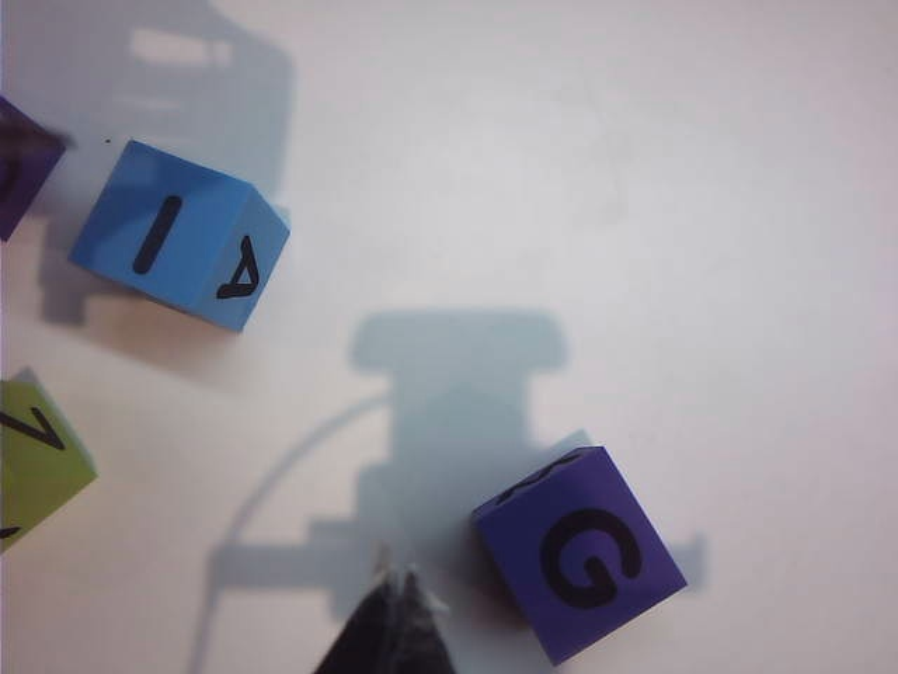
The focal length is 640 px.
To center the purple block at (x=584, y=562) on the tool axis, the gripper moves 1.9 inches to the right and 3.5 inches down.
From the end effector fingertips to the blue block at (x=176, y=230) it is 7.0 inches.
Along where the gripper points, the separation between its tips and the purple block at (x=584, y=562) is 3.0 inches.
